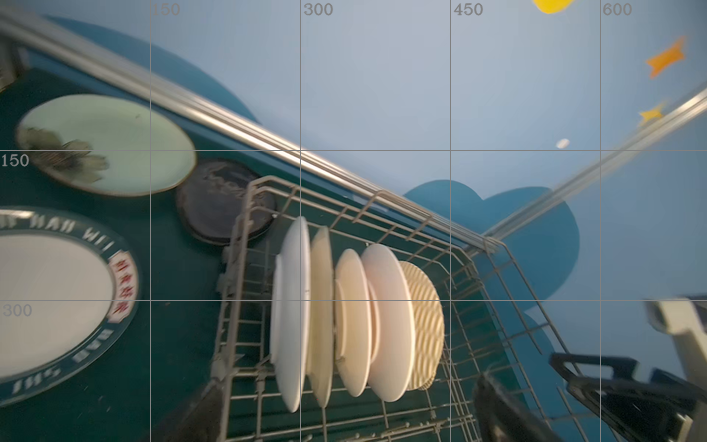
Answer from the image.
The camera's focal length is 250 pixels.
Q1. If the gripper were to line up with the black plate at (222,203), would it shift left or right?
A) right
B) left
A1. B

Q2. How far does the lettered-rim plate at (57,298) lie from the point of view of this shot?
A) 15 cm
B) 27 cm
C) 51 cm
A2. B

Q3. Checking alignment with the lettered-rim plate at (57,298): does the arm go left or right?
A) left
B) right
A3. A

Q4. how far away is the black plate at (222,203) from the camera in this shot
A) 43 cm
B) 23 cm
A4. A

